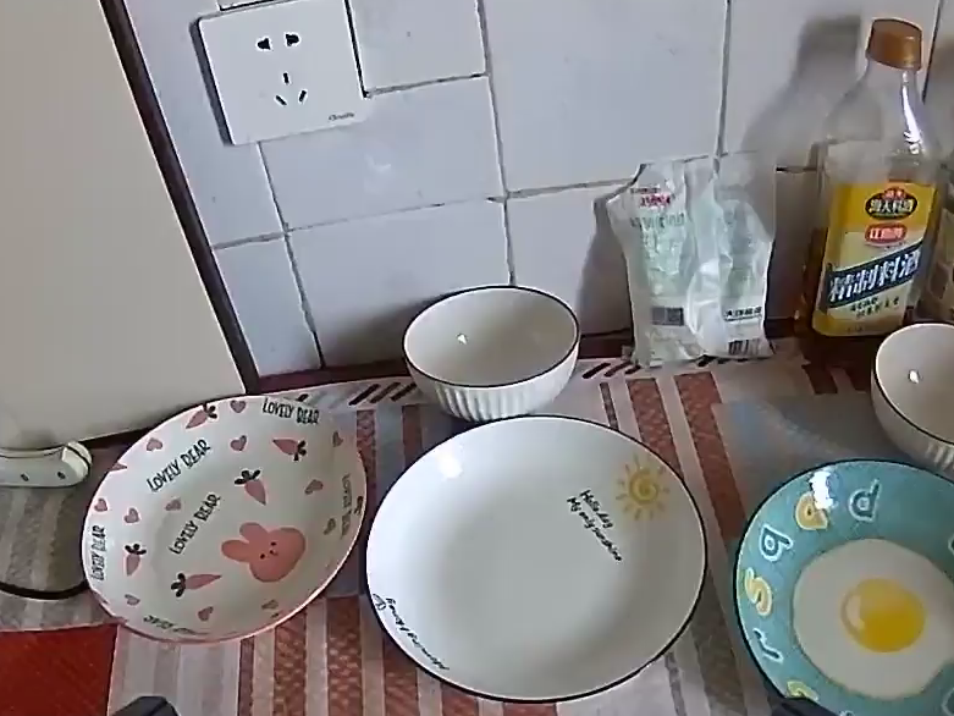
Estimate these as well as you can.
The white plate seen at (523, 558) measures 204 mm across.
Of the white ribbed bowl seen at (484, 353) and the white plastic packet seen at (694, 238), the white plastic packet is taller.
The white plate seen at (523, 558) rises 26 mm from the countertop.
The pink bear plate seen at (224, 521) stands 23 mm high.
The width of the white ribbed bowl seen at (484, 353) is 119 mm.
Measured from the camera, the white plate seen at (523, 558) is 568 mm away.
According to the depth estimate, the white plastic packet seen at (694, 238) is 601 mm from the camera.
